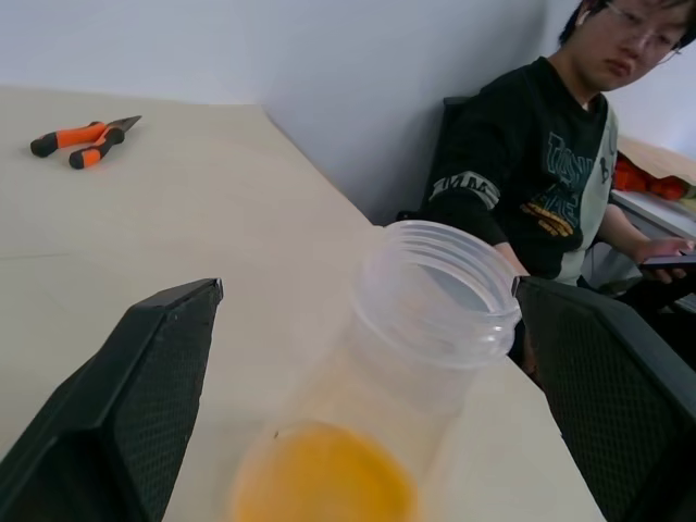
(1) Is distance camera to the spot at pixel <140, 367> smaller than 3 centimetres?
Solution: No
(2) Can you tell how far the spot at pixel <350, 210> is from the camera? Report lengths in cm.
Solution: About 52.2 centimetres
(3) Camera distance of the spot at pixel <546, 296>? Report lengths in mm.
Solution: About 88 millimetres
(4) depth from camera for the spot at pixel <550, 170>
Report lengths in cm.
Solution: About 81.4 centimetres
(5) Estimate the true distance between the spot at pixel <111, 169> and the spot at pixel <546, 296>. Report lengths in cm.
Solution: About 46.1 centimetres
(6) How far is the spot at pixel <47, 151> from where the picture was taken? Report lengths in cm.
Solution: About 41.9 centimetres
